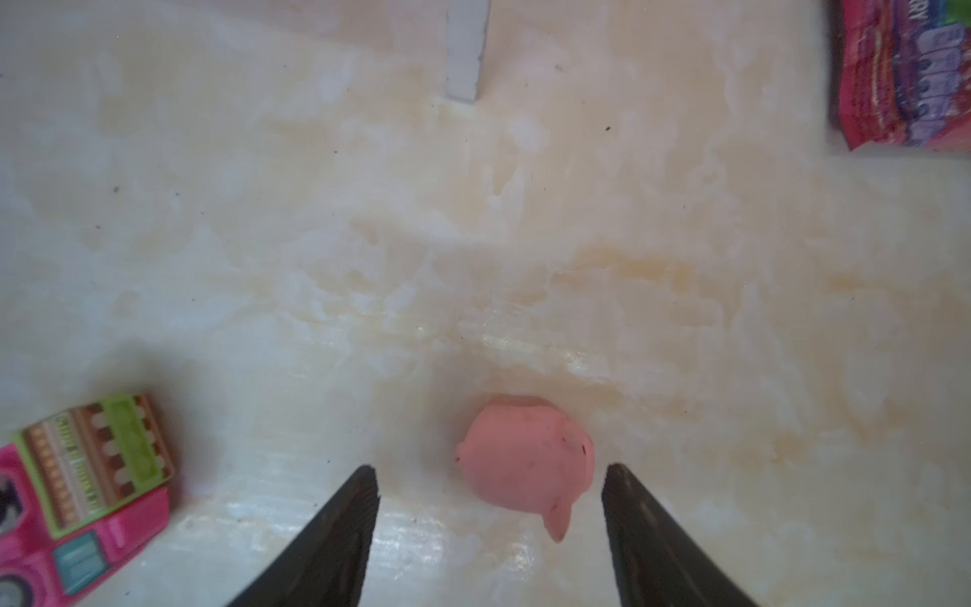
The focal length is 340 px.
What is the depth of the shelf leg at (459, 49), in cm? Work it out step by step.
Real size ~ 1.2 cm
Edges: (446, 48), (483, 52)
Size in pixels = sqrt((483 - 446)**2 + (52 - 48)**2) = 37 px
Depth = focal length * real size / size in pixels = 340 * 1.2 / 37 = 11.0 cm
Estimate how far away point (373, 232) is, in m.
0.129
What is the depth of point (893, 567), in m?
0.147
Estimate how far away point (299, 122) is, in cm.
12.8
